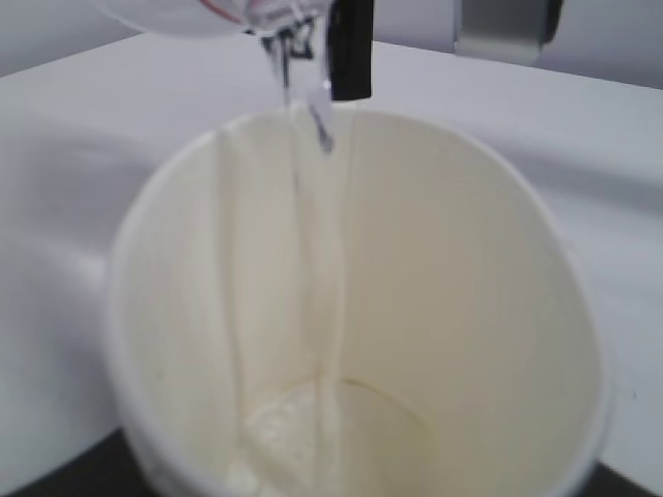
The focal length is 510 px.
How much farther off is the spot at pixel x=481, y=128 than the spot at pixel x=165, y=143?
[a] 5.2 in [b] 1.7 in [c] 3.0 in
[a] 5.2 in
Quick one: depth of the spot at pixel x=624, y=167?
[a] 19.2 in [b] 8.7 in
[a] 19.2 in
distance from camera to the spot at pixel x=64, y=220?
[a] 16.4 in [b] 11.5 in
[b] 11.5 in
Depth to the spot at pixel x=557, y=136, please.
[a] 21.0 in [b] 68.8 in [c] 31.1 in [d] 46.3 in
[a] 21.0 in
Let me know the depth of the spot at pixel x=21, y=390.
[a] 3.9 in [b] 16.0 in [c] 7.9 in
[c] 7.9 in
